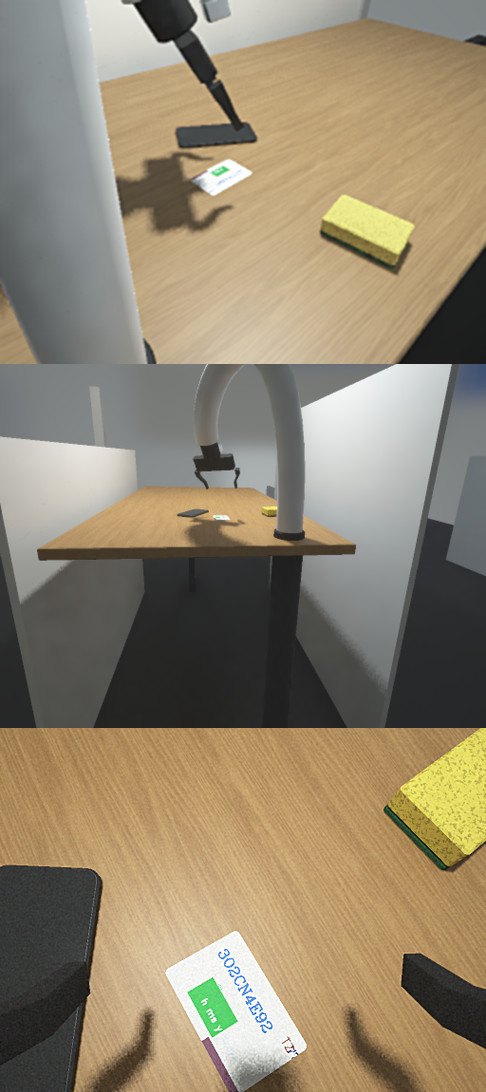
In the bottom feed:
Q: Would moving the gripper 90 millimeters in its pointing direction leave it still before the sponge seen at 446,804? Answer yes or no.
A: Yes.
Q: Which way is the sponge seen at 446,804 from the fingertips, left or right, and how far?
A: Right by 14.0 centimeters.
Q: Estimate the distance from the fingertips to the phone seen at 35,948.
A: 15.8 centimeters.
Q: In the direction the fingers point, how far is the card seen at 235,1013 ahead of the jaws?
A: 8.7 centimeters.
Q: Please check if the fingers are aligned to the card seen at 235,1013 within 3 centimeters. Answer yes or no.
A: No.
